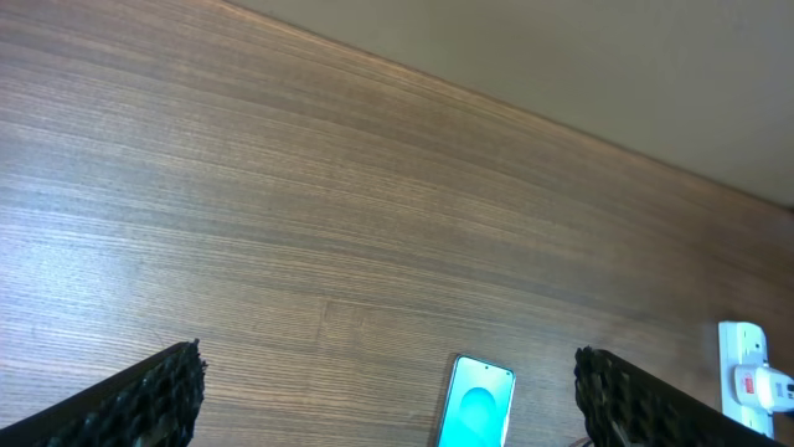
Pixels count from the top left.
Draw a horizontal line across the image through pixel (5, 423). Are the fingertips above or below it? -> above
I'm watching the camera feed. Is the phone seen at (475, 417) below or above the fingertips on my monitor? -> below
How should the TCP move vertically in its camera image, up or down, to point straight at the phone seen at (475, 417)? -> down
